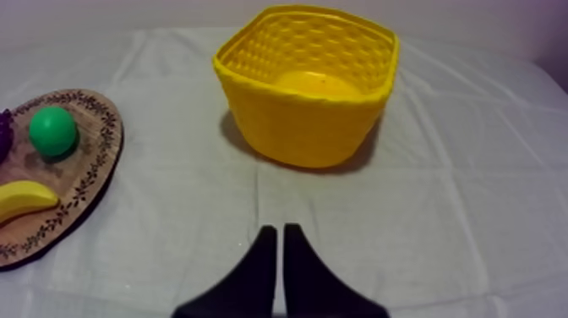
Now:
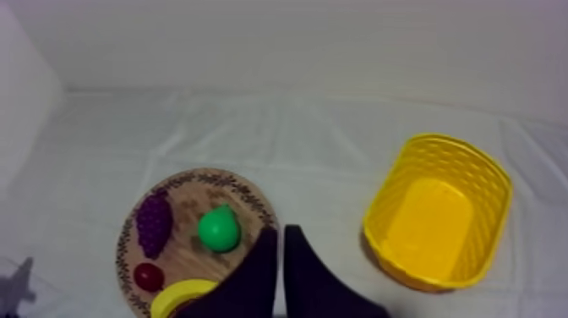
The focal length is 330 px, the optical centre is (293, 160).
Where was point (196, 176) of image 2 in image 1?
[45, 99]
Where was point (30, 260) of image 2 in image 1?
out of view
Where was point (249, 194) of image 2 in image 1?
[94, 102]
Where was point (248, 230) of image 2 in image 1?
[88, 133]
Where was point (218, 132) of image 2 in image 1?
[76, 67]
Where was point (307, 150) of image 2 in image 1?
[163, 65]
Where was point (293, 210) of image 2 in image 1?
[142, 111]
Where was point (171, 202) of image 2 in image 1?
[14, 128]
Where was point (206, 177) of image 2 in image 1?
[54, 98]
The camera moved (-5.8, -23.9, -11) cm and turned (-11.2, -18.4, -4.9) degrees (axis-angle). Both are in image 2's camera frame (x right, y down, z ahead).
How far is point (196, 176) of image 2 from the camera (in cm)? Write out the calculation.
In image 1: (45, 99)
Lens distortion: too large to triangulate
Depth by eye ≈ 58.6 cm
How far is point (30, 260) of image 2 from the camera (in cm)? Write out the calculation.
In image 1: out of view, so can't triangulate
Depth by eye ≈ 54.0 cm
